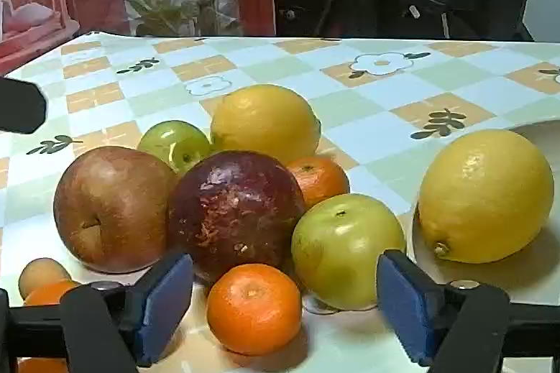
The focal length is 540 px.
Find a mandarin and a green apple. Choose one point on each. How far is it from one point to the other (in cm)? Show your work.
Mandarin: at (254, 309), depth: about 19.1 cm
Green apple: at (345, 250), depth: about 19.8 cm
Difference in the image plane: about 4.0 cm
Depth difference = 19.8 - 19.1 = 0.7 cm
Straight-line distance = sqrt(difference in the image plane^2 + depth difference^2) = sqrt(4.0^2 + 0.7^2) = 4.1 cm
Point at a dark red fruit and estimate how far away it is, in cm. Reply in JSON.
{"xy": [237, 215], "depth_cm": 21.5}
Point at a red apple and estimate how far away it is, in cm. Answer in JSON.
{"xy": [112, 208], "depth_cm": 22.9}
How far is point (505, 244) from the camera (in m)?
0.198
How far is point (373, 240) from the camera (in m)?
0.198
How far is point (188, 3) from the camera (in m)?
1.191
